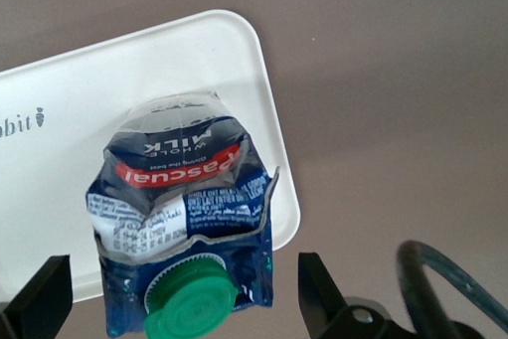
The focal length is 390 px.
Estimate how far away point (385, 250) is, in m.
0.363
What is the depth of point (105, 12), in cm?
30.3
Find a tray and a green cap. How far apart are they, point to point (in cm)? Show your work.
Tray: at (5, 145), depth ≈ 32.2 cm
Green cap: at (193, 296), depth ≈ 12.6 cm
Gap in the image plane ≈ 17.1 cm
Depth gap = 32.2 − 12.6 = 19.6 cm
Distance = √(gap in the image plane² + depth gap²) = √(17.1² + 19.6²) = 26.0 cm
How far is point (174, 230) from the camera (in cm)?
13.0
